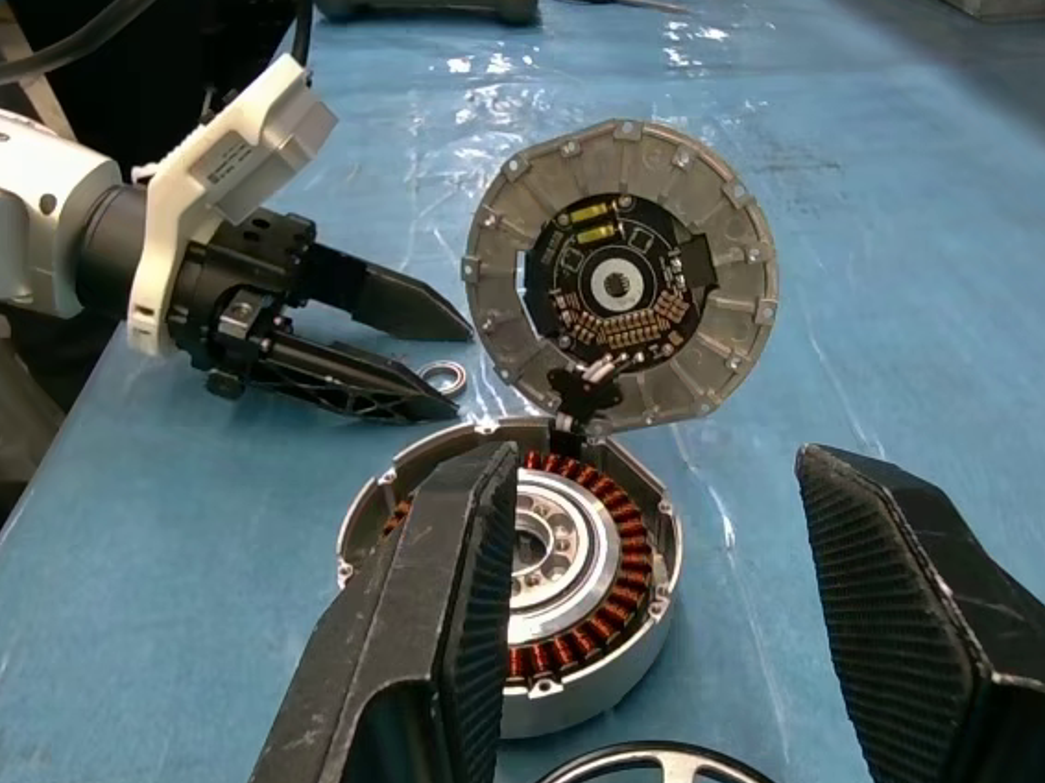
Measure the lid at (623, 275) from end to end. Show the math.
Physical size ≈ 9.1 cm
Edges: (472, 311), (770, 241)
Apparent size = √((770 - 472)² + (311 - 241)²) = 306 px
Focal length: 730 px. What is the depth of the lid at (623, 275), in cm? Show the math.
Distance = focal length × physical size / apparent size = 730 × 9.1 / 306 = 21.7 cm
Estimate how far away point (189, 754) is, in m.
0.18
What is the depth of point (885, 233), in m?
0.39
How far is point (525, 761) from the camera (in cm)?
18.2
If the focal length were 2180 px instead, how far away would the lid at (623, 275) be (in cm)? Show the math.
Distance = focal length × physical size / apparent size = 2180 × 9.1 / 306 = 64.8 cm
